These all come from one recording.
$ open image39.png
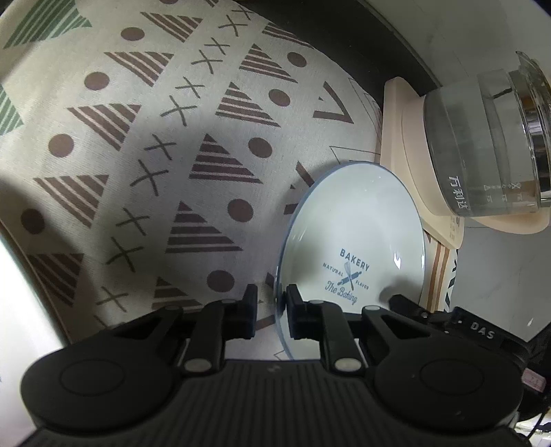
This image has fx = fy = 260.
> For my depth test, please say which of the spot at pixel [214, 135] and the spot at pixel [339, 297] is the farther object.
The spot at pixel [339, 297].
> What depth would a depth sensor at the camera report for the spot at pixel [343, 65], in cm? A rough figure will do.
21 centimeters.
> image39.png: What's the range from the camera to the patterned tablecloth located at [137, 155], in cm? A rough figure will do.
13 centimeters.
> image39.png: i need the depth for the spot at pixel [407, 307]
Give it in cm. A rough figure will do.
20 centimeters.
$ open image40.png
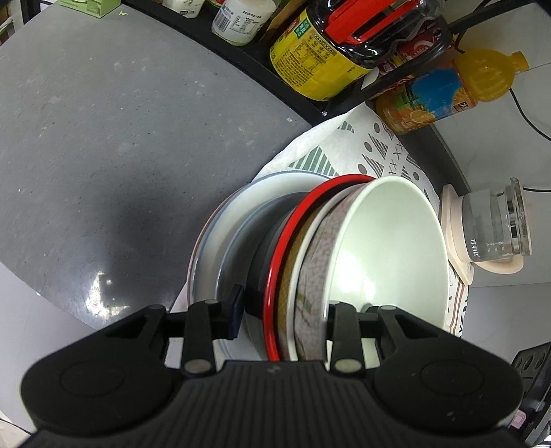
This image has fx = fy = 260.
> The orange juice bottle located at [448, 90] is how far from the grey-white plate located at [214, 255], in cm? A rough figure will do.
38 centimeters.
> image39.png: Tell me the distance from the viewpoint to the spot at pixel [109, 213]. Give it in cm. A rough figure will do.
12 centimeters.
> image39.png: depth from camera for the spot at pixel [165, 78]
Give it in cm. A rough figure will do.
14 centimeters.
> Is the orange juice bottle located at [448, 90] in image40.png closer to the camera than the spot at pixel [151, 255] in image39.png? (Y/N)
N.
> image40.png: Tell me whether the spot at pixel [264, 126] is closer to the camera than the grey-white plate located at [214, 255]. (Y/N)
N.
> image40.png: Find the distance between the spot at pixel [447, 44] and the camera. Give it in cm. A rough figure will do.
14 centimeters.
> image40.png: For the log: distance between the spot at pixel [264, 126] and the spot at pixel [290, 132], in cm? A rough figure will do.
3 centimeters.
